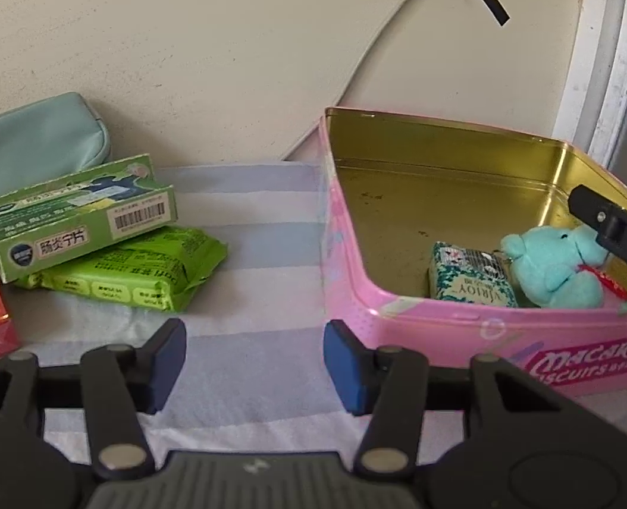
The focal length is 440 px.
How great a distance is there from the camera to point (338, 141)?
450 millimetres

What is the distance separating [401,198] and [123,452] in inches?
15.33

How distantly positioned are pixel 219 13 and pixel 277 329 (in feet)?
0.965

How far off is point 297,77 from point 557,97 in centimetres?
40.4

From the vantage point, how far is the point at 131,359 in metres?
0.097

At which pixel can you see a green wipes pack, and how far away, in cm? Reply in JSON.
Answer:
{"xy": [134, 272], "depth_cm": 24.0}

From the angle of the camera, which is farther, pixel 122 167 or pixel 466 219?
pixel 466 219

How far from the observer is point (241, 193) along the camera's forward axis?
0.398 metres

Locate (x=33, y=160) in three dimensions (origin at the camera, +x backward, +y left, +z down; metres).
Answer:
(-0.318, 0.237, -0.079)

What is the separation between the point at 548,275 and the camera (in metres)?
0.265

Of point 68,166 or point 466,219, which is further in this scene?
point 466,219

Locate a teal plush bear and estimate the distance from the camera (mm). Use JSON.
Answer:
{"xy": [553, 263], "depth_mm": 268}

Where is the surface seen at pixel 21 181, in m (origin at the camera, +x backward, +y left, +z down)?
(-0.309, 0.242, -0.059)

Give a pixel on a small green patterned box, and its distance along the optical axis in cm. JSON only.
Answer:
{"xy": [473, 282], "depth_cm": 27.5}

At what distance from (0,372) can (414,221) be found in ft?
1.160

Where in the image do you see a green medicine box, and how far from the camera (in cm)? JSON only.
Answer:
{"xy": [80, 221], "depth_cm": 23.4}

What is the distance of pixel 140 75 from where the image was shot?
0.374 meters

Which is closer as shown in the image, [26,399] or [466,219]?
[26,399]

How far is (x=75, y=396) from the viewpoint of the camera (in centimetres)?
8.5

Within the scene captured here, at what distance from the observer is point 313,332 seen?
10.30 inches

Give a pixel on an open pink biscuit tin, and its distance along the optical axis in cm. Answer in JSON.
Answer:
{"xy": [473, 319], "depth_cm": 18.8}

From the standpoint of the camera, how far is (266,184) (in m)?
0.420
